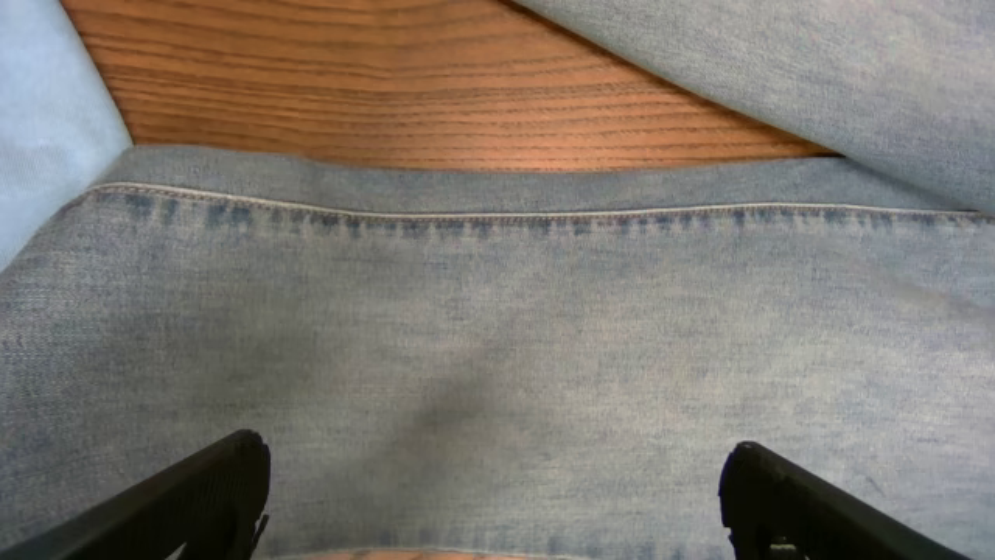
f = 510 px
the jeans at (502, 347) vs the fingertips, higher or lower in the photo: higher
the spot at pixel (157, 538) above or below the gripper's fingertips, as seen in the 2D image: below
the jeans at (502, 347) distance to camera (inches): 9
